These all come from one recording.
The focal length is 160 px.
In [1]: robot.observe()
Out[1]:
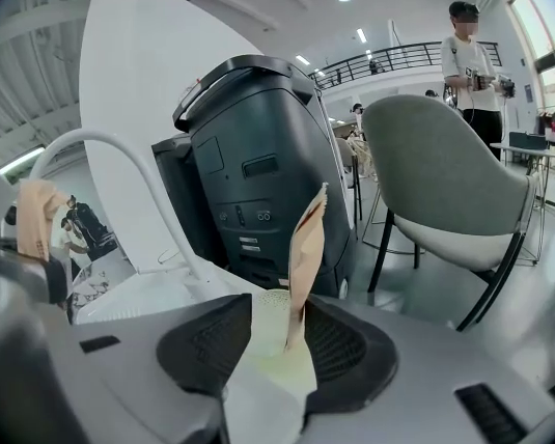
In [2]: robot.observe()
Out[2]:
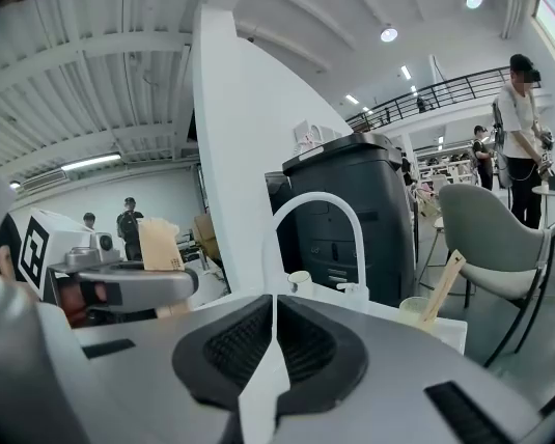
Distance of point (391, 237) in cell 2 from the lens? It's roughly 54.3 centimetres from the lens.
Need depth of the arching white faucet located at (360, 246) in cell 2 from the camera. Somewhere near 29.8 centimetres.
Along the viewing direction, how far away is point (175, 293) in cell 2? That's 11.2 centimetres.
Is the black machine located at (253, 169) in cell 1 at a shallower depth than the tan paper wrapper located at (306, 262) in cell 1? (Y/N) N.
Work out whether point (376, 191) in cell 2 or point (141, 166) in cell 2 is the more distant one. That's point (141, 166) in cell 2.
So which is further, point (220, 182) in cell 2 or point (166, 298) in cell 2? I'd go with point (220, 182) in cell 2.
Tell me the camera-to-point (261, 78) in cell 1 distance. It's 34.5 centimetres away.
